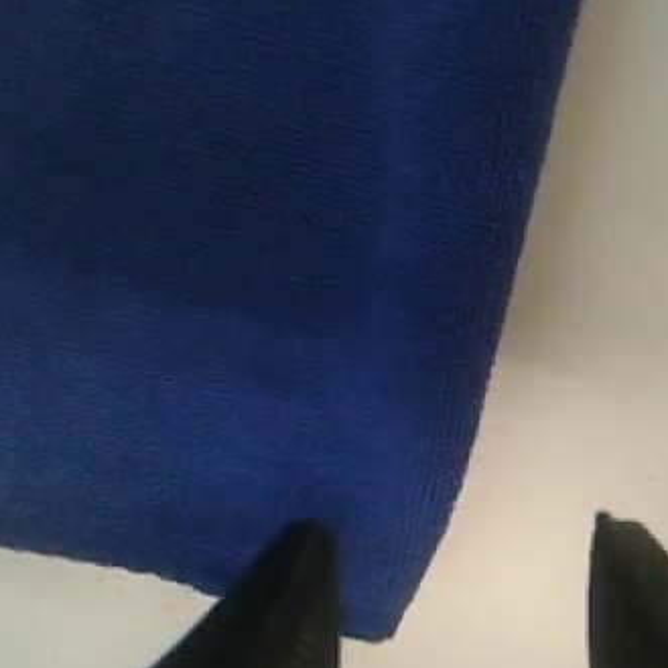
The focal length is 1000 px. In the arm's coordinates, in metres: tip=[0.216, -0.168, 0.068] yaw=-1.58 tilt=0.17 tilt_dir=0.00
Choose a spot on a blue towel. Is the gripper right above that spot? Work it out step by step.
Blue towel: pixel (171, 163)
Going straight down, the gripper lands at: (459, 470)
Offset right in the image ~ -0.044 m
Offset up in the image ~ 0.050 m
Image right, in the arm's axes = (cos(yaw), sin(yaw)) = (cos(-1.58), sin(-1.58)) = (-0.009, -1.000)
Image up, in the arm's axes = (-sin(yaw), cos(yaw)) = (1.000, -0.009)
Move = offset right * image right + offset up * image up = -0.044 * (-0.009, -1.000) + 0.050 * (1.000, -0.009) = (0.050, 0.044) m
Target = tip + move = (0.216, -0.168) + (0.050, 0.044) = (0.266, -0.124) m
Length of the move = sqrt(0.050**2 + 0.044**2) = 0.067 m
Lined up (within 0.02 m)? 0.067 >= 0.02, so no
